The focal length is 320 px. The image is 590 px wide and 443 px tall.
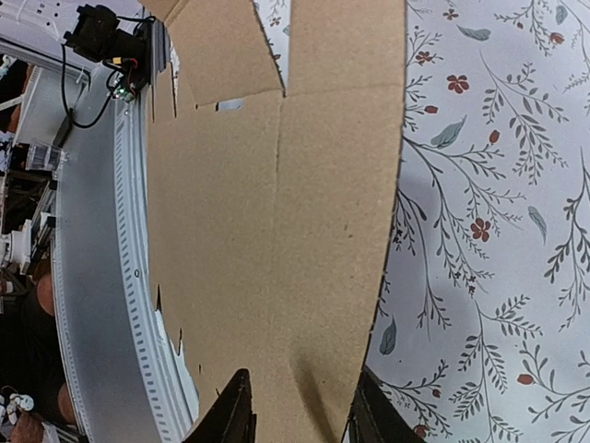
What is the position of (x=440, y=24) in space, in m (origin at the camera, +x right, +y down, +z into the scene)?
(0.115, -0.157, 0.201)

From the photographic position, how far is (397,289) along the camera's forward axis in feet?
0.657

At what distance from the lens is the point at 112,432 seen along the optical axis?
400 millimetres

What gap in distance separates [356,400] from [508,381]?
0.475 feet

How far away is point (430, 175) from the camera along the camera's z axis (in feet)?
0.649

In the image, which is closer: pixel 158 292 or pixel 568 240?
pixel 568 240

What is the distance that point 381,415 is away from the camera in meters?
0.064

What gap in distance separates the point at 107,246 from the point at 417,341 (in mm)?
453

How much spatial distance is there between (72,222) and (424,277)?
2.214 feet

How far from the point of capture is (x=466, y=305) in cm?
17.4

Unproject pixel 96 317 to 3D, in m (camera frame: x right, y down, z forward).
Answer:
(-0.340, 0.166, 0.443)

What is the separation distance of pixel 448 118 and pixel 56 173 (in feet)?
2.978

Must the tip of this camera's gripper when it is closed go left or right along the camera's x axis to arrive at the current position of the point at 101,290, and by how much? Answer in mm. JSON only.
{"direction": "left", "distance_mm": 316}

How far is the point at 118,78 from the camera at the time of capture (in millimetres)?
465

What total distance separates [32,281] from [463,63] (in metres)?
1.168

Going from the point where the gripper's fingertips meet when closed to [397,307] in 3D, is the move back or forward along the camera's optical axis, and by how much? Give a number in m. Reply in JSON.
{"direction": "forward", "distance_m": 0.105}

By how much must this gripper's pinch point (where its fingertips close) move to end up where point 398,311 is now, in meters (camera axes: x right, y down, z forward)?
(0.067, 0.009, 0.104)

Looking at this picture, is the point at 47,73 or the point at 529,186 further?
the point at 47,73

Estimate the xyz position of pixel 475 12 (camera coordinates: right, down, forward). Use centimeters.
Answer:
(14.2, -16.5, 18.4)

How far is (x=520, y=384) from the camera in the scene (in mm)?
144

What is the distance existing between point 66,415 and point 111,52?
0.882 meters

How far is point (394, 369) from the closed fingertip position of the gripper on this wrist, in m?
0.129

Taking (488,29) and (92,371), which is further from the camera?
(92,371)

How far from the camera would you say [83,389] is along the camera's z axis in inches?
18.80

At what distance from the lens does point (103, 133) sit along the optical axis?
0.513 metres

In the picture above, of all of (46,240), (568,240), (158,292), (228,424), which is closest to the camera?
(228,424)

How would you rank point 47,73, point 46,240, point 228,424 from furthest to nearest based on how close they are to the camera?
1. point 46,240
2. point 47,73
3. point 228,424
